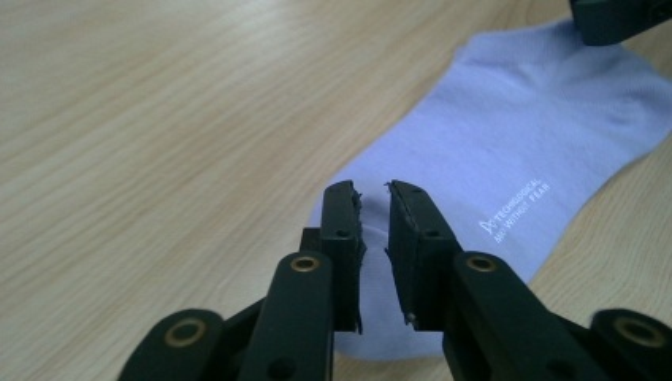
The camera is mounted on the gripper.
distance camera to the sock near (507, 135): 0.155 metres.
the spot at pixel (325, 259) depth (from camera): 0.071 metres.
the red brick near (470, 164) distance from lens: Not in frame.
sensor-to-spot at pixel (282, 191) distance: 0.149 metres.
